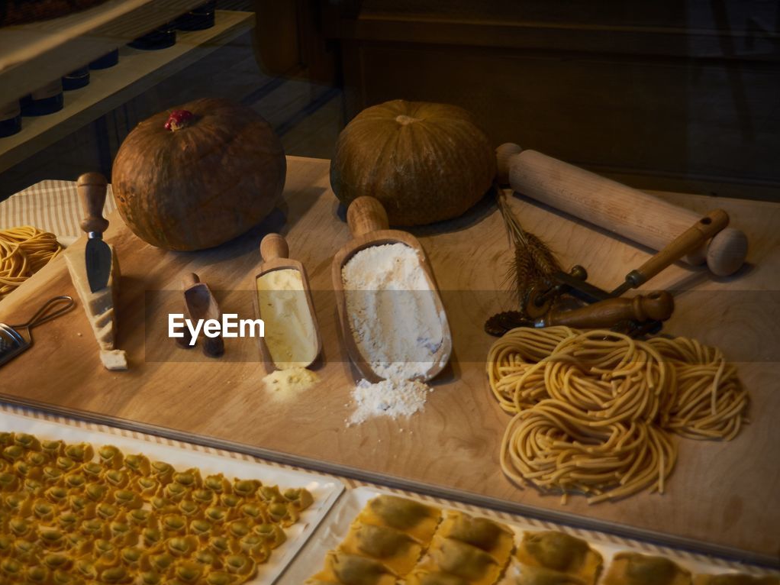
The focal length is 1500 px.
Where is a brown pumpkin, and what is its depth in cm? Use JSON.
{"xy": [198, 175], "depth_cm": 187.1}
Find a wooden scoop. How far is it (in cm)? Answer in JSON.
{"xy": [374, 236], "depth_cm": 179.1}
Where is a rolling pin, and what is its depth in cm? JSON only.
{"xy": [615, 208], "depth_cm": 189.7}
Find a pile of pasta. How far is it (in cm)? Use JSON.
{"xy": [606, 407], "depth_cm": 158.7}
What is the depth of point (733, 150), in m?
1.82
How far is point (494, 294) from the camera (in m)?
1.83
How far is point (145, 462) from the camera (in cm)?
158.8
